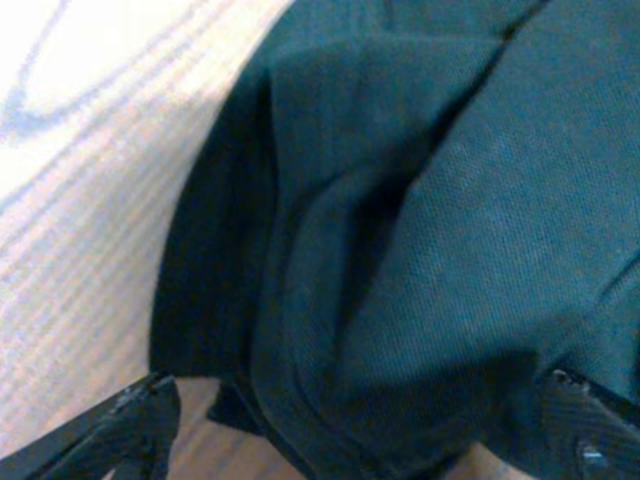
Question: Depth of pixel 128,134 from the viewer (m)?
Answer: 0.188 m.

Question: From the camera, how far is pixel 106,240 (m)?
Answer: 0.175 m.

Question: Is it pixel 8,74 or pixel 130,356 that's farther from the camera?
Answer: Pixel 8,74.

